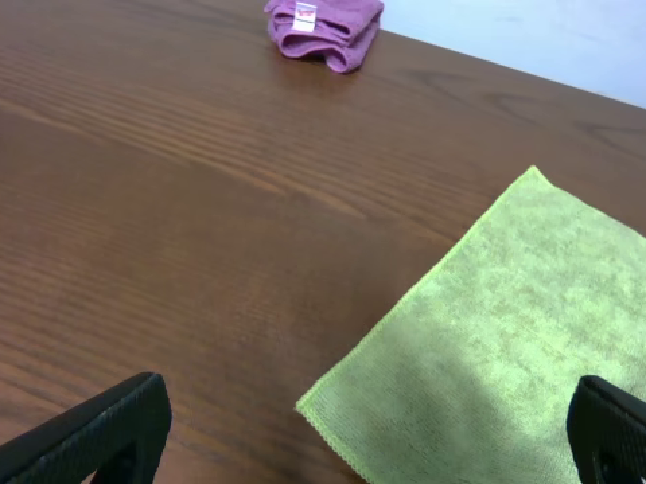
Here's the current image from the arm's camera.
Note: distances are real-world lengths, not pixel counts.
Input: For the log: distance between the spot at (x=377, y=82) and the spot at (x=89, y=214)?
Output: 31.0 centimeters.
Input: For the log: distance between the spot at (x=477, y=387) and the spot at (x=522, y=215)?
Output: 16.8 centimeters.
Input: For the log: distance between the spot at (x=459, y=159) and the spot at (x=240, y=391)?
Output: 27.7 centimeters.
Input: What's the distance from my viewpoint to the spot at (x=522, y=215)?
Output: 34.3 centimeters.
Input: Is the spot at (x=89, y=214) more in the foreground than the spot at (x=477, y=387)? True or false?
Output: False.
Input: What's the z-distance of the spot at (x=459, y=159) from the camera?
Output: 38.7 centimeters.
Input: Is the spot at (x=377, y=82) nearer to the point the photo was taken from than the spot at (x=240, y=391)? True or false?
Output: False.
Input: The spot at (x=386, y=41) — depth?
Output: 54.4 centimeters.
